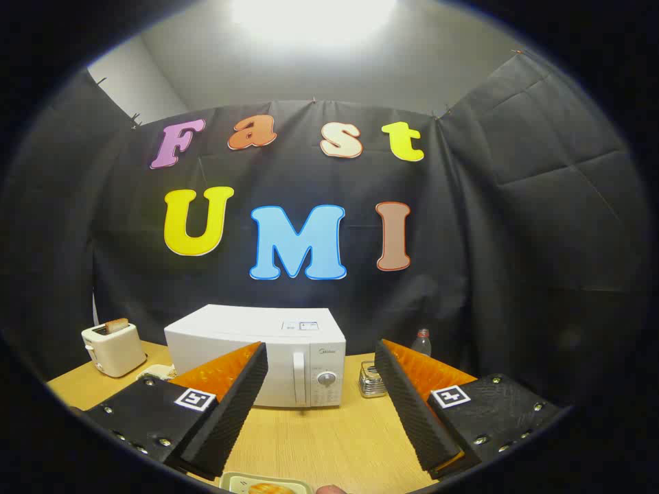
Operator: Which is closer to where the photo was taken from, point (370, 124) or the closed microwave at pixel (278, 372)?
Robot: The closed microwave at pixel (278, 372).
Operator: camera to point (377, 195) distance pls
Answer in cm.
Robot: 83.1 centimetres.
Operator: What's the camera's distance to point (387, 396)? Answer in cm.
Robot: 44.6 centimetres.
Operator: I want to know how far point (423, 333) is from the camera. Answer in cm.
Robot: 48.4 centimetres.
Operator: Camera-to-point (292, 395) range? Answer in cm.
Robot: 38.2 centimetres.
Operator: Checking: how far is point (430, 134) from my camera right now? Answer in cm.
Robot: 86.9 centimetres.
Operator: Give the depth of point (181, 363) relative to the camera. Answer in cm.
Robot: 34.6 centimetres.
